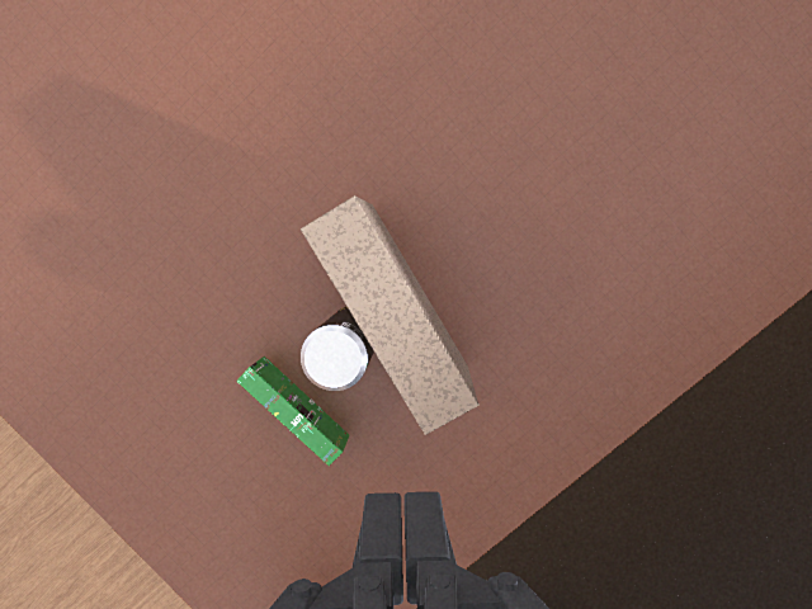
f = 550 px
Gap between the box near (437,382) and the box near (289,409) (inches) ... 3.7
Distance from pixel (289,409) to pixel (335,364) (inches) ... 4.9
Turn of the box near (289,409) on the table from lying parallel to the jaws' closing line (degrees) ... 45
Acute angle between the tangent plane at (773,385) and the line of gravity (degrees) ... 0
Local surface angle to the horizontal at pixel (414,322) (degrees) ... 0
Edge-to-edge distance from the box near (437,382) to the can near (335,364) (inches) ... 0.2
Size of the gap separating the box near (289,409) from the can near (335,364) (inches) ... 2.3
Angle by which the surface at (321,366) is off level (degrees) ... 0
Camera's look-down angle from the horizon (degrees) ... 82
